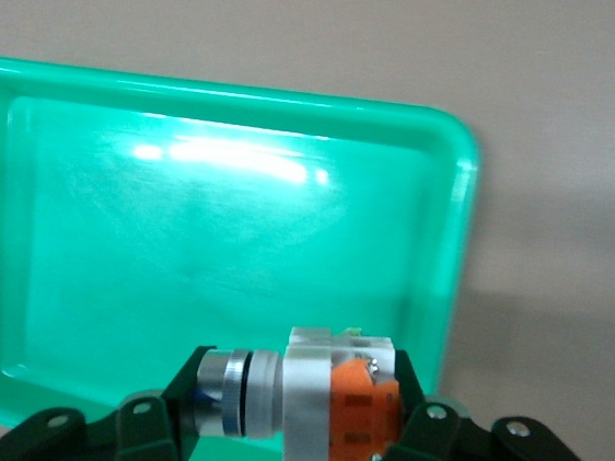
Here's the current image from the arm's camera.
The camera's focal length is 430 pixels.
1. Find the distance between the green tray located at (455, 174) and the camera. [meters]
Close to 0.219 meters.
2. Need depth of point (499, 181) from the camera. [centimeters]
I'd estimate 23.5 centimeters.
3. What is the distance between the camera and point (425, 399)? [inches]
Around 4.8 inches.
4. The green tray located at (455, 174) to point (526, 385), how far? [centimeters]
~13.5 centimeters
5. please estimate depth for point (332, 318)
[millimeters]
About 266 millimeters.
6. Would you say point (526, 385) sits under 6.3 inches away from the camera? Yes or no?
no
